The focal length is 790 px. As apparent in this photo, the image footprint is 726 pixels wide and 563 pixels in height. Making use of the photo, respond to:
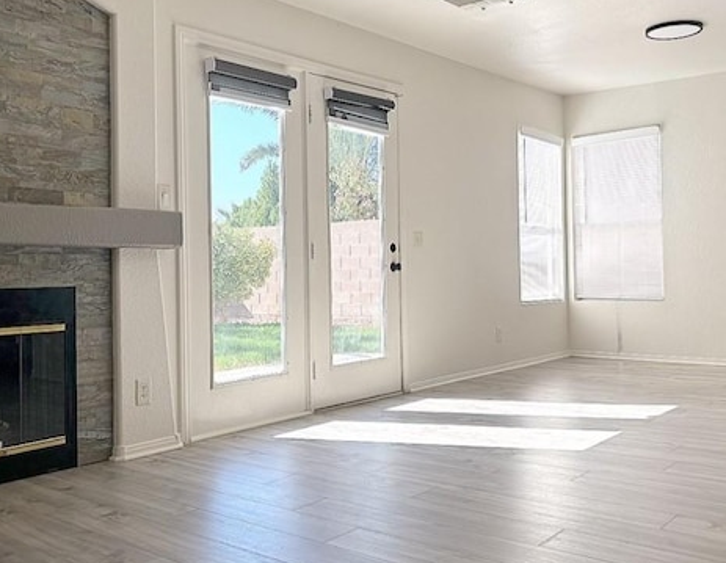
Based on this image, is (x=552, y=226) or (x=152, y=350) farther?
(x=552, y=226)

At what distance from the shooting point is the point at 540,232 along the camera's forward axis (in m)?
7.27

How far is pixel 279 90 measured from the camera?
4589 mm

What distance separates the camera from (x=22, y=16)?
138 inches

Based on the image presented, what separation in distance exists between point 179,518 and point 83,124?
192cm

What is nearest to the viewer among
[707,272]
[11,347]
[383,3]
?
[11,347]

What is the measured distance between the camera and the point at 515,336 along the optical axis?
269 inches

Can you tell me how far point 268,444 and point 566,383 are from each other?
267 cm

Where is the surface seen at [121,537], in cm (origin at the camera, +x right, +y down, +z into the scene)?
(-80, 85, 269)

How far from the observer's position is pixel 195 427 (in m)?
4.20

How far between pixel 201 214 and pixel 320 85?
1261 millimetres

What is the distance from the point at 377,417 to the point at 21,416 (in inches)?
77.6

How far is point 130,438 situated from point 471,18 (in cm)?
330

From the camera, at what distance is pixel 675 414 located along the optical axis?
15.0ft

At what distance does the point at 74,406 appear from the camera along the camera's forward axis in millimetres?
3687

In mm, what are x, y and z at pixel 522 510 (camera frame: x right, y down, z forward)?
(579, 825, 2879)

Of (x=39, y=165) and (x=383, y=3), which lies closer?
(x=39, y=165)

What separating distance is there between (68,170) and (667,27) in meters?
3.93

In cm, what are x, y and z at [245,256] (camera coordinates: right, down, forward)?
(-66, -14, 448)

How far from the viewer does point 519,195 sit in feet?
22.8

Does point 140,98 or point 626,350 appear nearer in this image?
point 140,98

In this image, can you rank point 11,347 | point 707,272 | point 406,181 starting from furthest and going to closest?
1. point 707,272
2. point 406,181
3. point 11,347

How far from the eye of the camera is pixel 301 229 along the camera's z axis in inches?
188
